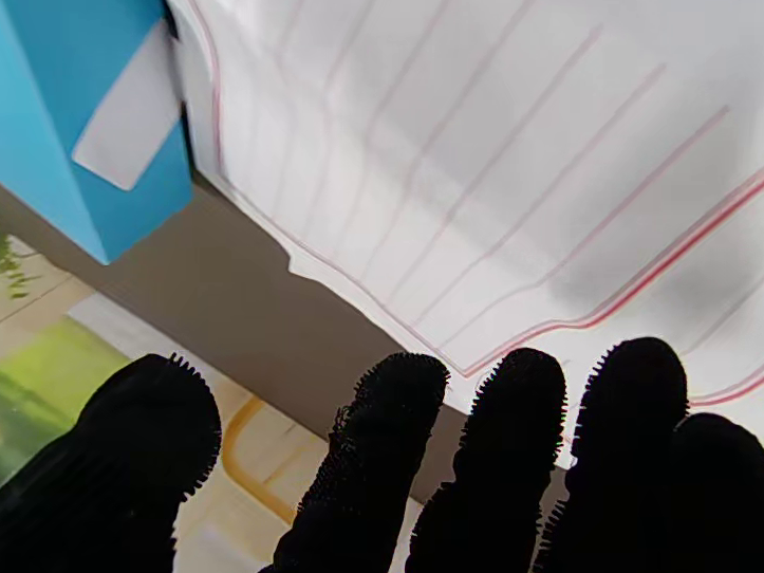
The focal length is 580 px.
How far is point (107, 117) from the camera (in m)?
0.210
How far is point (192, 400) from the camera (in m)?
0.096
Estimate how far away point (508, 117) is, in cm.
14.8
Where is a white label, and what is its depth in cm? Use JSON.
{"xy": [130, 112], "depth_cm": 21.8}
